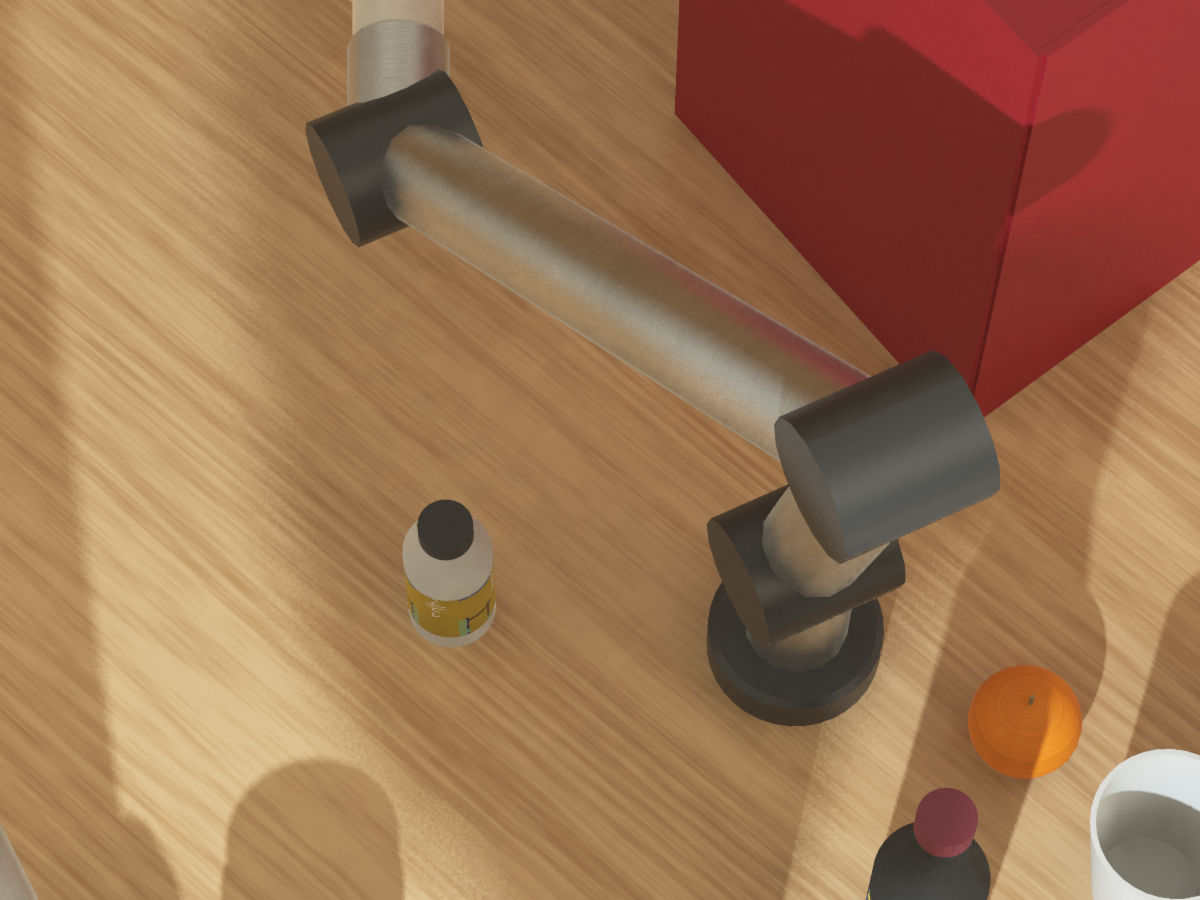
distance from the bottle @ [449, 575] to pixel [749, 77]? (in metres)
0.33m
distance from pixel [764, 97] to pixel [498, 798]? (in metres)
0.42m
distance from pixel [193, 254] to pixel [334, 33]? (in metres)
0.17m
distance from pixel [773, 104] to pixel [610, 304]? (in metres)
0.27m
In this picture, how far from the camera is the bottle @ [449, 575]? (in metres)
2.05m
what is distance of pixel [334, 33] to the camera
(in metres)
2.30m
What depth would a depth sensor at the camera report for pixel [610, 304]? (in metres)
1.90m
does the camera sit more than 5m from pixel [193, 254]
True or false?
false
